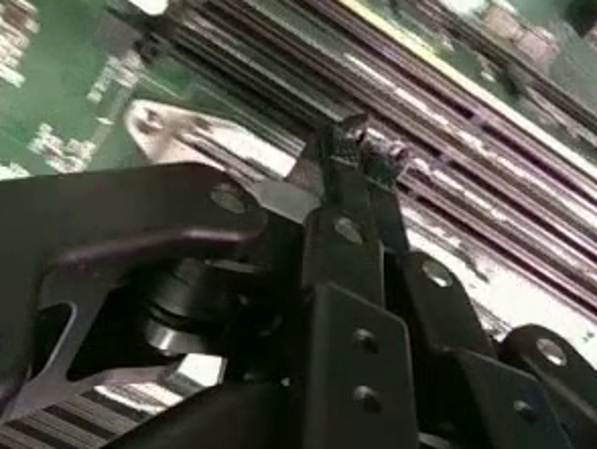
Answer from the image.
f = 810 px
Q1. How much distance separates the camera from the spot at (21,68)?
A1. about 160 millimetres

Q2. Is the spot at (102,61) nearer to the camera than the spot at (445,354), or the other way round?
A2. the spot at (445,354)

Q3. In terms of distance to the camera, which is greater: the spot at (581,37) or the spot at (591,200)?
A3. the spot at (591,200)

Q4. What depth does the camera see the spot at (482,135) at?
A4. about 164 millimetres

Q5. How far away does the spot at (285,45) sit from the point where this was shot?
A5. about 154 millimetres

